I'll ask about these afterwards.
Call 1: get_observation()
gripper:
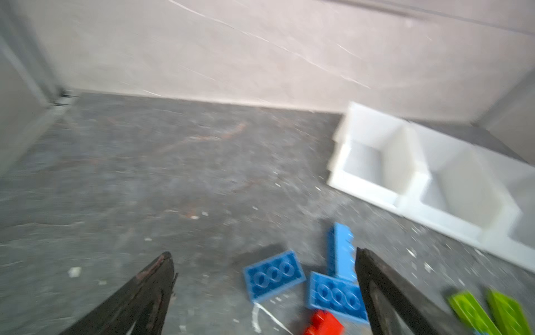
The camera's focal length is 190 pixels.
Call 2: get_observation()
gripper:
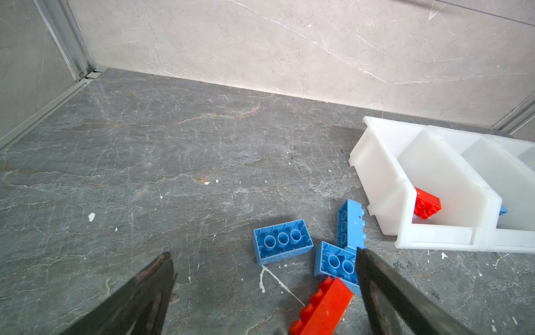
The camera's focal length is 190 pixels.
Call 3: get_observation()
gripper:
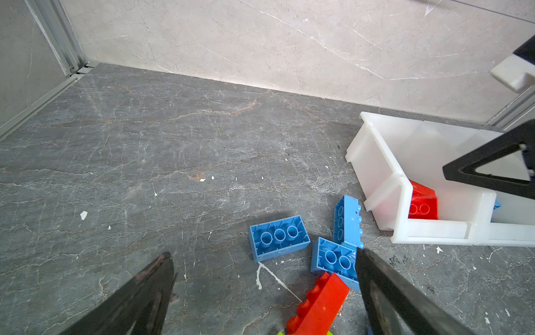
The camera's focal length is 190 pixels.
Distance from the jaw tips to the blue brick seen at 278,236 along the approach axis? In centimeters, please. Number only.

9.7

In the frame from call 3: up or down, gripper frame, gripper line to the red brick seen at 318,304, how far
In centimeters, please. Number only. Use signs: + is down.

+9.7

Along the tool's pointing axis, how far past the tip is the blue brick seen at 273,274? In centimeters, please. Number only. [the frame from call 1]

7.7

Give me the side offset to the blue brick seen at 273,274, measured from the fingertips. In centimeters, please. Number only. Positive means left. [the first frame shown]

-0.8

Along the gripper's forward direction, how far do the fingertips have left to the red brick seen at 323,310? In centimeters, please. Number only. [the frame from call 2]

3.1

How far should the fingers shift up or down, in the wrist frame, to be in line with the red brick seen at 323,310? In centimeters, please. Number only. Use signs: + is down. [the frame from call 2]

+10.1

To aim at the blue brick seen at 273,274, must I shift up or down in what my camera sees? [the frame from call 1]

down

